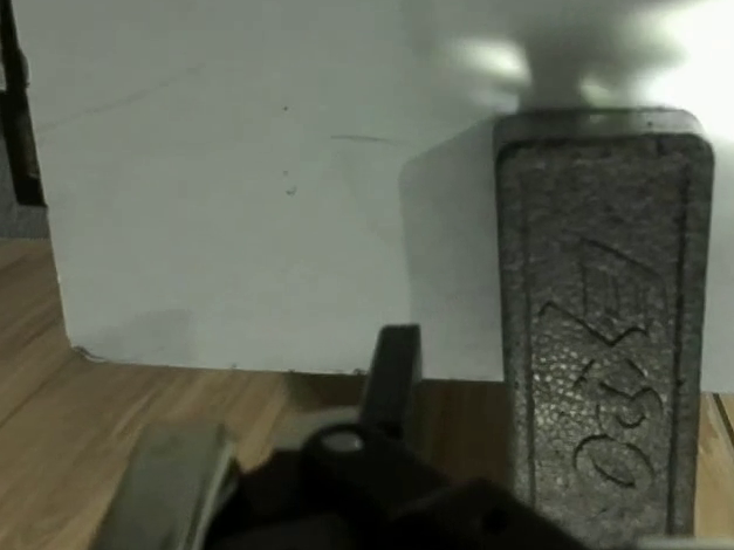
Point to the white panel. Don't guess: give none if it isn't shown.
(224, 231)
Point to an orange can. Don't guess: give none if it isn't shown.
none
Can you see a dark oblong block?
Yep.
